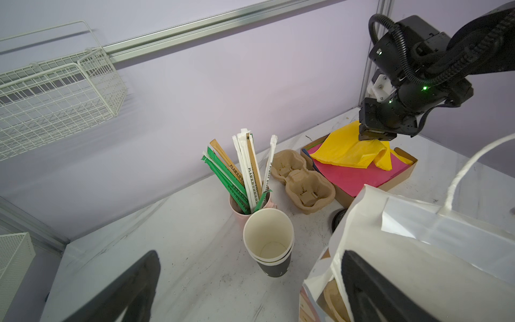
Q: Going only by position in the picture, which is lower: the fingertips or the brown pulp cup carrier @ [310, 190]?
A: the fingertips
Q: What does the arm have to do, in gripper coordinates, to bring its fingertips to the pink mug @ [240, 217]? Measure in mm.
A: 26 millimeters left, 178 millimeters down, 215 millimeters forward
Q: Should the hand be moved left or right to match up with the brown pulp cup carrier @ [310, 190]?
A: right
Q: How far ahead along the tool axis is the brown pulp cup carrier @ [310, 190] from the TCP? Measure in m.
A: 0.340 meters
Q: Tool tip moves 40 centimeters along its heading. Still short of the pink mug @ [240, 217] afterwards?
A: no
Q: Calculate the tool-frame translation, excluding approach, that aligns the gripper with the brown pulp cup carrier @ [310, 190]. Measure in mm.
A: 155 millimeters right, 207 millimeters down
